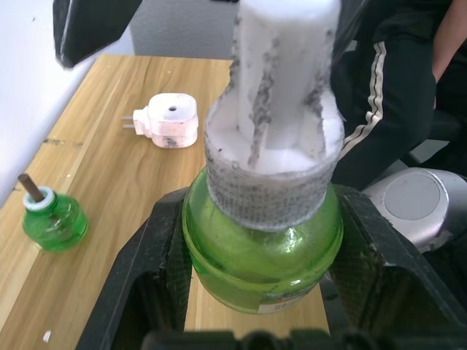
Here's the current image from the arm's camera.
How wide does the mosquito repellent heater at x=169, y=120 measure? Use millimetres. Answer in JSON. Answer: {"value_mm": 73}
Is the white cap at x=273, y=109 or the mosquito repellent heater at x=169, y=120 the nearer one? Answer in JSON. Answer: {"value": "white cap"}
